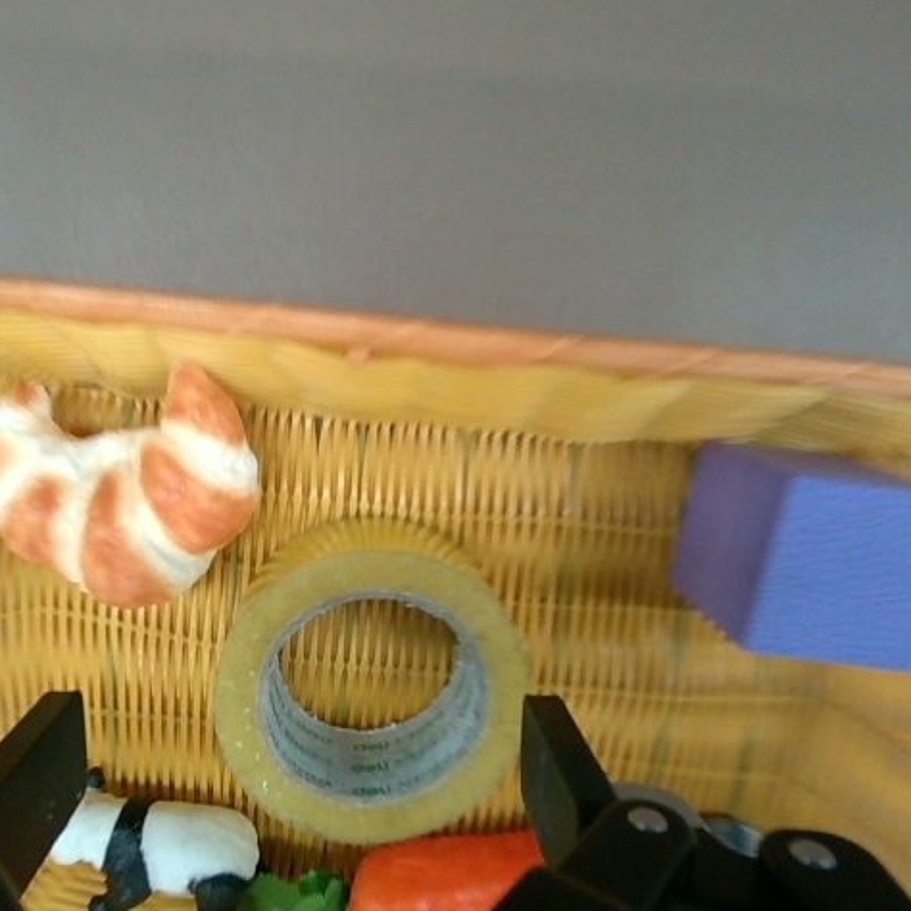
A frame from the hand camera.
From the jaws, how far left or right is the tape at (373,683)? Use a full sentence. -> The lateral move that lines the hand up with the tape at (373,683) is 0.020 m right.
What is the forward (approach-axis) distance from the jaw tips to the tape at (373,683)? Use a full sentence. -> Looking down the gripper's axis, the fingertips are behind the tape at (373,683) by 0.146 m.
